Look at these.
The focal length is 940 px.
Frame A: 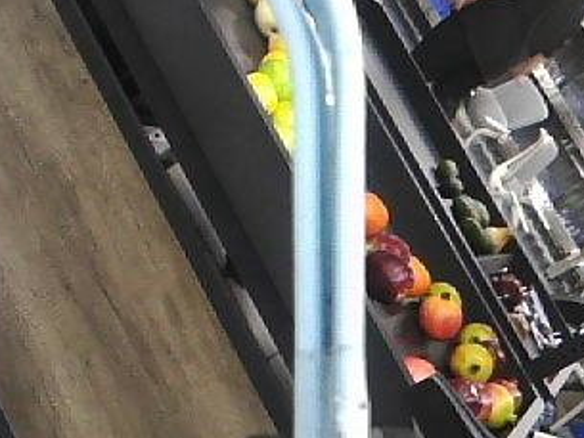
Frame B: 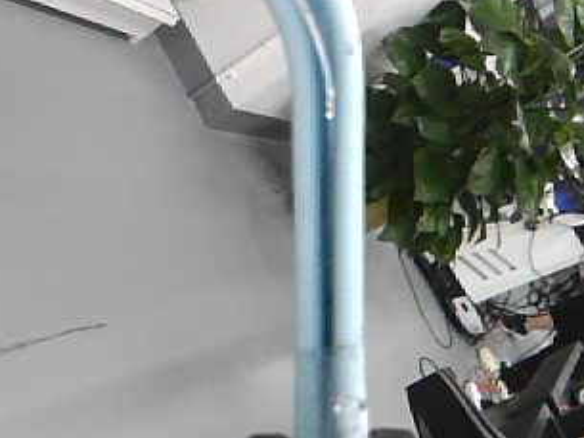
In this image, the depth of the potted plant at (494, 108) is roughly 3.13 m.
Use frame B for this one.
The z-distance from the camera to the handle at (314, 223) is 0.11 m.
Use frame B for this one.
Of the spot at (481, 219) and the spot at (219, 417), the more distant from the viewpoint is the spot at (481, 219).
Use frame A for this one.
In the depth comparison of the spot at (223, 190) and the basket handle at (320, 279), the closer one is the basket handle at (320, 279).
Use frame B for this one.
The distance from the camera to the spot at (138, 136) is 2.67 m.
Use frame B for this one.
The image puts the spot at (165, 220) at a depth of 2.53 m.
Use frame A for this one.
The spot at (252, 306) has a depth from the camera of 1.32 m.
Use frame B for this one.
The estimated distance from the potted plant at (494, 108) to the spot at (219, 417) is 1.50 m.
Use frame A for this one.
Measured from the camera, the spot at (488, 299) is 1.87 m away.
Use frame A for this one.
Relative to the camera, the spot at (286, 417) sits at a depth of 1.29 m.
